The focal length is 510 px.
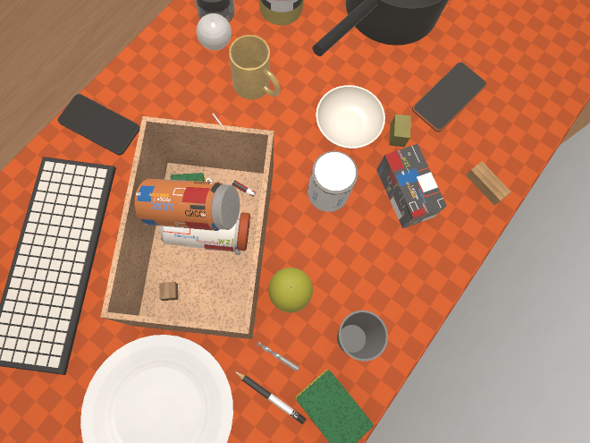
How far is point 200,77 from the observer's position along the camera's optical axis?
0.98 metres

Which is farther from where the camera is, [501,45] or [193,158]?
[501,45]

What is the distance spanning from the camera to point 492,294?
1.17 meters

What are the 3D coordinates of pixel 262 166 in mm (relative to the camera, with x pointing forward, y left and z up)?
(898, 58, 96)

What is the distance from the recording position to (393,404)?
1.31 meters

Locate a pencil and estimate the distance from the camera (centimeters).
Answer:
(272, 398), 82.2 centimeters

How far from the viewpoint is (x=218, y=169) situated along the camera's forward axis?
3.042 ft

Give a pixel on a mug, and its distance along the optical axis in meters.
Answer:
(250, 58), 0.956 meters

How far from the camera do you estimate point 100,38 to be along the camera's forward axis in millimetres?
1731

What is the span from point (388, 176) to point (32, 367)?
0.66m

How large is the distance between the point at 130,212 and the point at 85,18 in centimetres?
132.1

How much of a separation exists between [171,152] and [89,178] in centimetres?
15.6

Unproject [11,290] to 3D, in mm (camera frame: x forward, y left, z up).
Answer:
(840, 468, -113)

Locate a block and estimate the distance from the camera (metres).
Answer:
(168, 291), 0.840 metres

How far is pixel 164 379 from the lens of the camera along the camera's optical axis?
82.7 centimetres

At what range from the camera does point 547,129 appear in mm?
984

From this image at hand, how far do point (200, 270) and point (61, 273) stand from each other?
0.754ft

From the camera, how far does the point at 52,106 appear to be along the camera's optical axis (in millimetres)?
1657

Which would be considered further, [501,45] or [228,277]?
[501,45]

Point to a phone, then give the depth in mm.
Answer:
(449, 97), 983 mm
